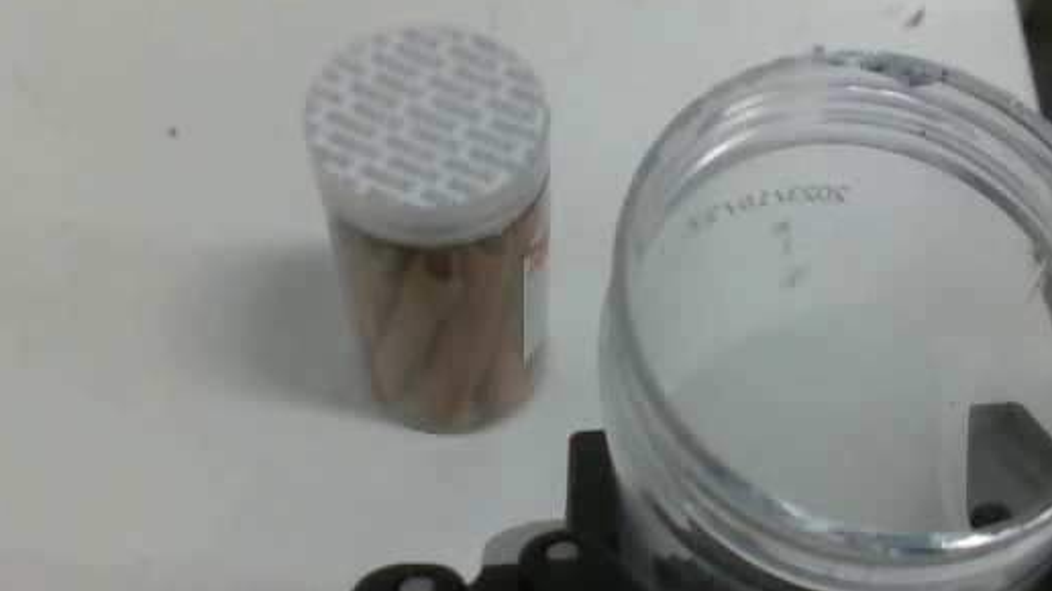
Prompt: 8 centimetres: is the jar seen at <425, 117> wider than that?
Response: No.

